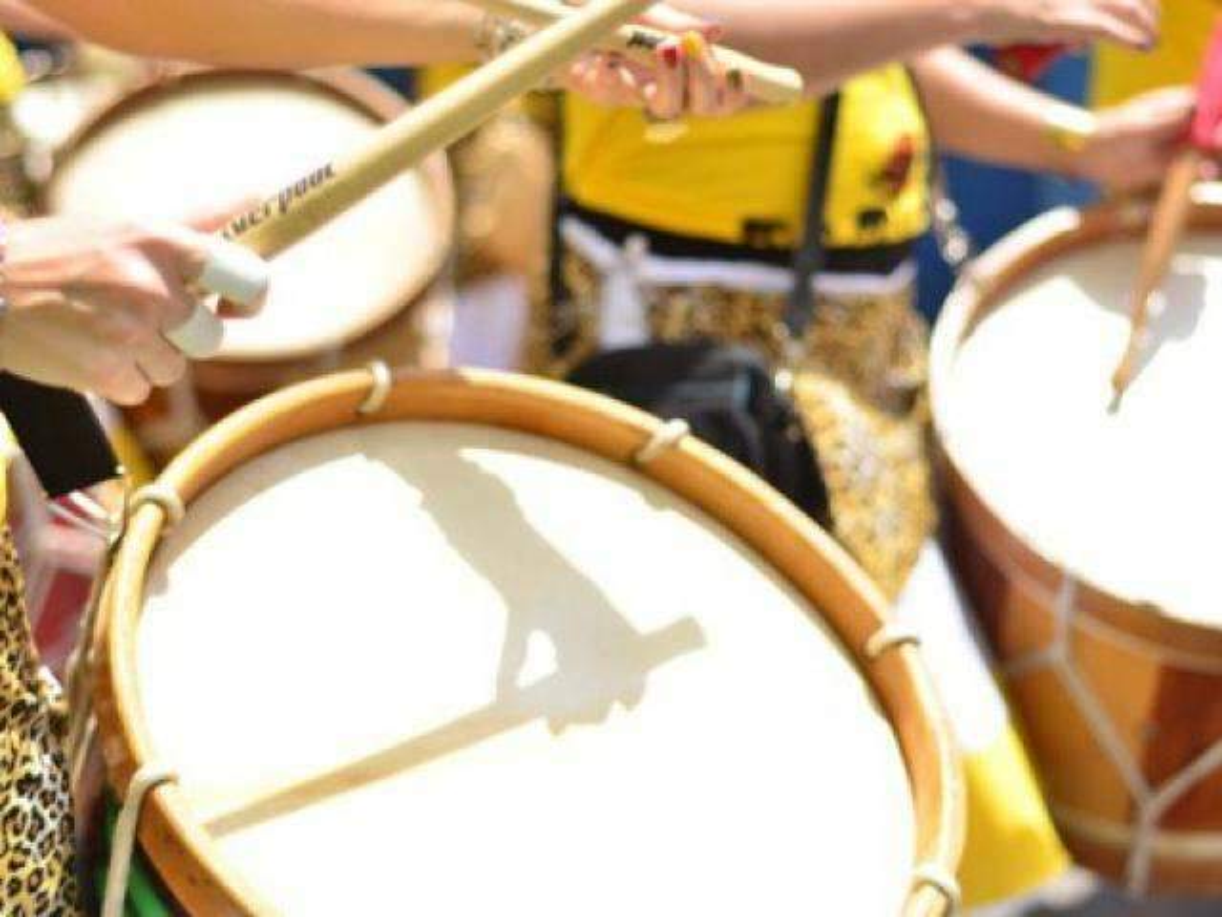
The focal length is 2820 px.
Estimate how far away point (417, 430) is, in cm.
176.4
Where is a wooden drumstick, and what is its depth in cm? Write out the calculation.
Pixel: (1156, 260)
Endpoints: (1114, 409), (1190, 149)
Size in the image = √((1190 − 1114)² + (409 − 149)²) = 271 px
Physical size ≈ 20.0 cm
Depth = focal length × physical size ÷ size in the image = 2820 × 20.0 ÷ 271 = 208.1 cm
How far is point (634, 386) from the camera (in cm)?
200.4
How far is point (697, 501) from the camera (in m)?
1.80
